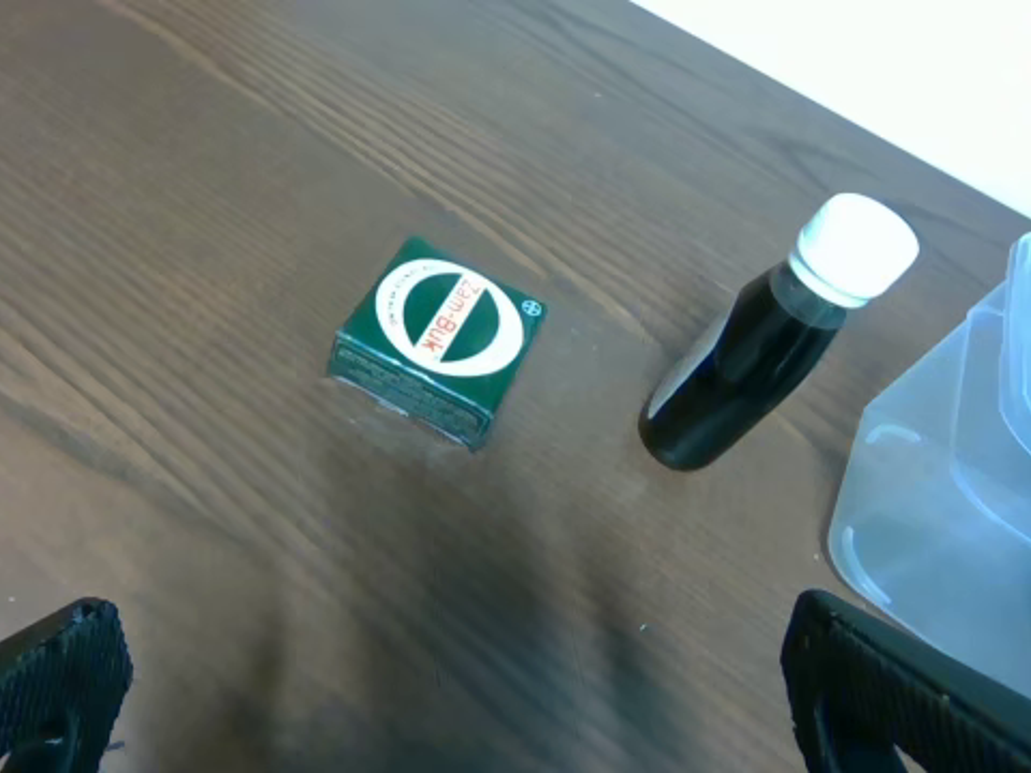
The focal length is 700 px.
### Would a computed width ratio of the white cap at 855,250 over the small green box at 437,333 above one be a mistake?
yes

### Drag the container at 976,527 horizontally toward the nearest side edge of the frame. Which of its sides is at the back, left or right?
left

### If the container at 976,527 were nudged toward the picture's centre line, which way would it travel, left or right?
left

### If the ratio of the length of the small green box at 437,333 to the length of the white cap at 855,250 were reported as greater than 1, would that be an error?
no

